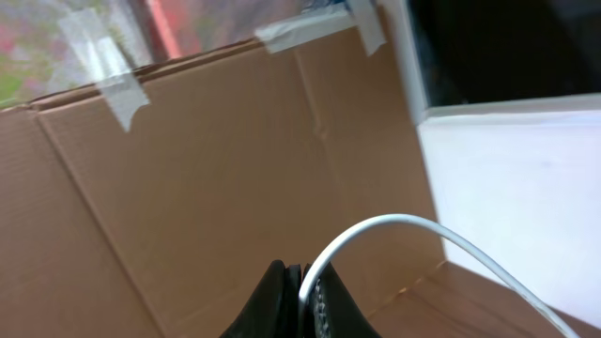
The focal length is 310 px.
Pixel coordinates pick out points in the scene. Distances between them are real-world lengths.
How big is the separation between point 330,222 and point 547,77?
42.9 centimetres

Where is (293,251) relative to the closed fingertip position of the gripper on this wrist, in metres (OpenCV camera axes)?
(-0.016, 0.118, 0.473)

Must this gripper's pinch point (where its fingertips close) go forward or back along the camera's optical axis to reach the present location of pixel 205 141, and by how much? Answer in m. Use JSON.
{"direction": "forward", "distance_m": 0.387}

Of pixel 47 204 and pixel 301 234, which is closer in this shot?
pixel 47 204

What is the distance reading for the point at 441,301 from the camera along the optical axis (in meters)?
0.637

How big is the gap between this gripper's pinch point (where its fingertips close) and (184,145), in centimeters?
42.2

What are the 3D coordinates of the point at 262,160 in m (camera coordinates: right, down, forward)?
(-0.069, -0.016, 0.525)

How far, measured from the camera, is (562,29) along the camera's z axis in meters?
0.432

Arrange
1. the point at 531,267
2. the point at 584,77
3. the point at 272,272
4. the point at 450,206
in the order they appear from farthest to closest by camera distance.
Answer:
the point at 450,206
the point at 531,267
the point at 584,77
the point at 272,272

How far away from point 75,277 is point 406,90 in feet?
2.178

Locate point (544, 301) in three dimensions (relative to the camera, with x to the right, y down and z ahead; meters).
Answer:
(0.447, 0.245, 0.558)

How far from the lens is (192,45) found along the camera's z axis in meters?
0.473

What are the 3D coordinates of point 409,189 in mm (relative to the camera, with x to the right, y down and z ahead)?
(238, 44, 676)

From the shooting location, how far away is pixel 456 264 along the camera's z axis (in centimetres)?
72.5

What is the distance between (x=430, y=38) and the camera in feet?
2.041

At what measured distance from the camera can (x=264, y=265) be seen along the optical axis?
546 millimetres

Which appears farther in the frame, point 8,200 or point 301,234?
point 301,234

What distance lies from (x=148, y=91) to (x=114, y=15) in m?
0.111

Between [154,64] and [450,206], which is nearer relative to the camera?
[154,64]

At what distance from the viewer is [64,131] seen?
404 millimetres

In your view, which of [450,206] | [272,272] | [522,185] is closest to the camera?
[272,272]

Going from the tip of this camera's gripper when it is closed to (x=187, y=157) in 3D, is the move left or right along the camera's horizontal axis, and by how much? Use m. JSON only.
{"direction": "left", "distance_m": 0.178}

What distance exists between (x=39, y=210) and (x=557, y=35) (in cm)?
76.4

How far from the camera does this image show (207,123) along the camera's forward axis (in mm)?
481

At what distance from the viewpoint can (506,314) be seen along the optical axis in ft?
1.851

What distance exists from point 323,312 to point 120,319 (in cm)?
52.0

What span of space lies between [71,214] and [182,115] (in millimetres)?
204
